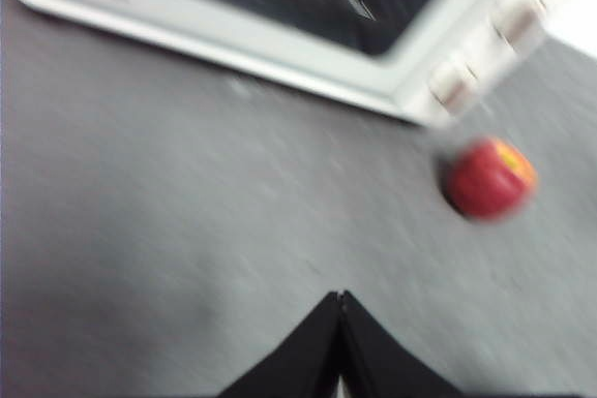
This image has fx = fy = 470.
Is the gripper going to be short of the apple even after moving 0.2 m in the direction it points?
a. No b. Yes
b
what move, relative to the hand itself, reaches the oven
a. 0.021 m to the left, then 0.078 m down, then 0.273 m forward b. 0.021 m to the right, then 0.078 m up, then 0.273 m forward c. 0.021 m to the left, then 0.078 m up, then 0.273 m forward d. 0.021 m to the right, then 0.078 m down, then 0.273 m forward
c
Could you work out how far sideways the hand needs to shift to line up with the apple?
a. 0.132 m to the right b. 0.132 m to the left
a
